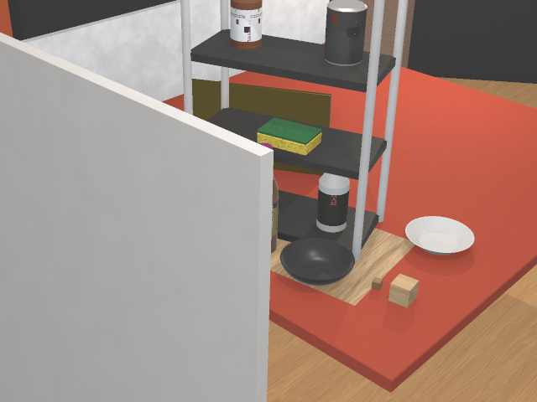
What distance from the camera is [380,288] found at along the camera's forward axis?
1523 mm

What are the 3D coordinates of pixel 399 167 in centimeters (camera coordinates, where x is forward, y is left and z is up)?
(196.2, -32.3, 8.2)

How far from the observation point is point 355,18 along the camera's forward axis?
4.772 feet

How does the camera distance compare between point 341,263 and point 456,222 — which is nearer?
point 341,263

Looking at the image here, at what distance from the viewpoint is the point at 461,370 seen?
230.1 cm

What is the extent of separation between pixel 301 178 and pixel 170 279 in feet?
3.018

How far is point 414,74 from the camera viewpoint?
2510 mm

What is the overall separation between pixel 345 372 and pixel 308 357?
12.0cm

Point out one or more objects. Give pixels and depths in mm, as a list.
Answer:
- plate [440, 234]: 1691 mm
- can [345, 32]: 1466 mm

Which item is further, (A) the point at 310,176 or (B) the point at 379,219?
(A) the point at 310,176

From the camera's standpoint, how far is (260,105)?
1.847m

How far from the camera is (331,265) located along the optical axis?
1584 millimetres

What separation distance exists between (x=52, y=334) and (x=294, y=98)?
2.568 feet

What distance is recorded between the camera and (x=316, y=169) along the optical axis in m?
1.554

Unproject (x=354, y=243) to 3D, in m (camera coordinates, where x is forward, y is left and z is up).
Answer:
(1.588, -0.171, -0.084)

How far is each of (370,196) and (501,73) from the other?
8.863 ft

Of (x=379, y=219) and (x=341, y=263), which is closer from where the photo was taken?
(x=341, y=263)

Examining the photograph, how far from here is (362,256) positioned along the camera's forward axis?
162.1cm
